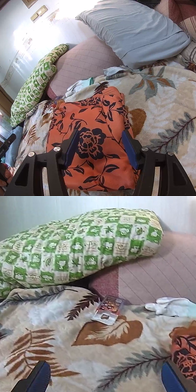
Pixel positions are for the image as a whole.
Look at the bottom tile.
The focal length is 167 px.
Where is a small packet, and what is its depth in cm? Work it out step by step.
Pixel: (109, 310)
Endpoints: (98, 306), (119, 313)
Size in pixels = √((119 - 98)² + (313 - 306)²) = 22 px
Actual size ≈ 5.8 cm
Depth = focal length × actual size / size in pixels = 167 × 5.8 / 22 = 44.0 cm
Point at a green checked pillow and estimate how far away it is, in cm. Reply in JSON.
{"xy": [61, 253], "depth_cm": 38.4}
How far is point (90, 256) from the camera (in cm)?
39.3
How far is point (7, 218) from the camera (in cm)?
70.8
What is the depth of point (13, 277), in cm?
40.0
